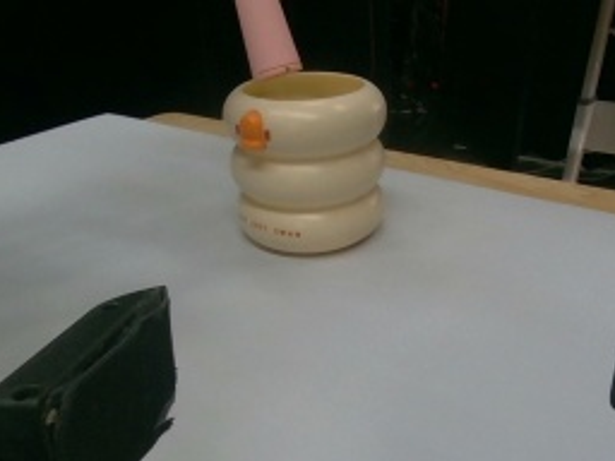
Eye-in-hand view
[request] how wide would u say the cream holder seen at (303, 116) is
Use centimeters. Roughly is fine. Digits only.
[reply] 10
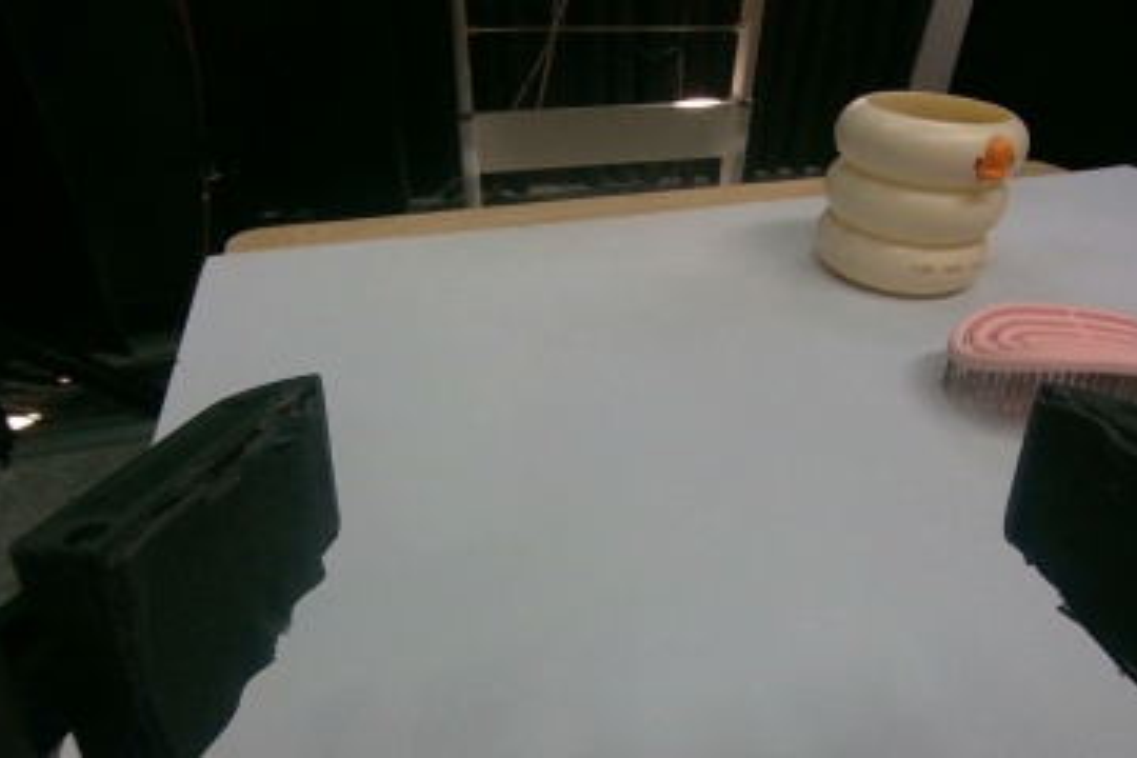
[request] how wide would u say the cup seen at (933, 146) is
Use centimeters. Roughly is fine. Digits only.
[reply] 10
